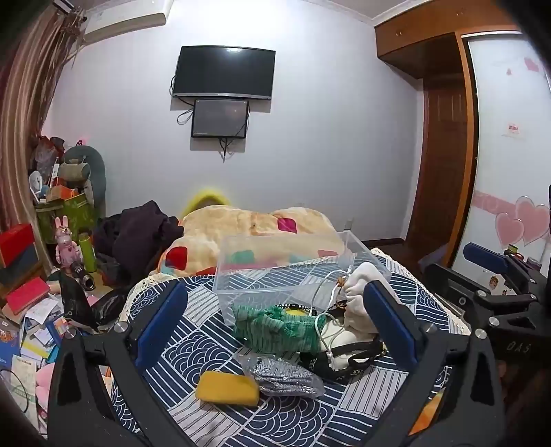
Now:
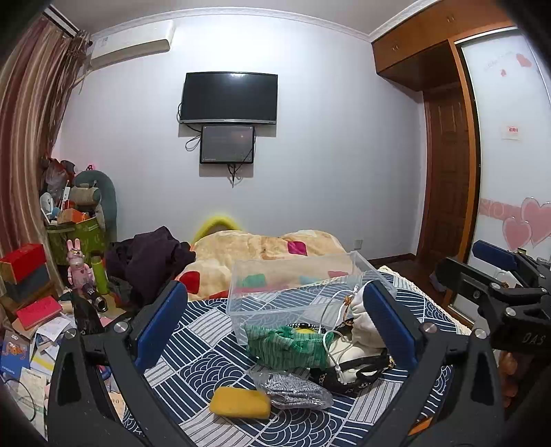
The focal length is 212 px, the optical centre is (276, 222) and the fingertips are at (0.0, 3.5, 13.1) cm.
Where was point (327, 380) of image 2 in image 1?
[318, 365]
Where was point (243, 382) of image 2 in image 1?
[231, 365]
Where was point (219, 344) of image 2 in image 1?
[205, 324]
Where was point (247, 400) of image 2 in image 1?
[235, 386]
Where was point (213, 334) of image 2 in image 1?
[199, 313]
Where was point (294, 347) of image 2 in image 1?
[284, 330]
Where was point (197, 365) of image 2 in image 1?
[182, 346]
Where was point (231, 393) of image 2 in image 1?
[219, 379]
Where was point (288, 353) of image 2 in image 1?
[277, 336]
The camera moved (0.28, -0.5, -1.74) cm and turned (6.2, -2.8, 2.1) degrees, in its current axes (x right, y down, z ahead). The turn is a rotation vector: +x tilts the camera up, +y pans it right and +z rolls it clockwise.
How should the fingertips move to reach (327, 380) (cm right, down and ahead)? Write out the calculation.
In image 1: (318, 365)
Lens distortion: too large to triangulate
Estimated depth ≈ 19.4 cm
Right of the camera ≈ 6.1 cm
Down from the camera ≈ 18.8 cm
From the fingertips = (right, down, depth) - fingertips = (6.1, 18.8, 19.4) - (0.0, 3.5, 13.1) = (6.1, 15.3, 6.3) cm
Between the fingers? no
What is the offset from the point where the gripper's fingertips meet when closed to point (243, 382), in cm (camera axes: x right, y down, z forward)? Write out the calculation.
In image 1: (231, 365)
Lens distortion: too large to triangulate
Estimated depth ≈ 21.4 cm
Right of the camera ≈ -4.2 cm
Down from the camera ≈ 20.8 cm
From the fingertips = (right, down, depth) - fingertips = (-4.2, 20.8, 21.4) - (0.0, 3.5, 13.1) = (-4.2, 17.3, 8.3) cm
Between the fingers? no
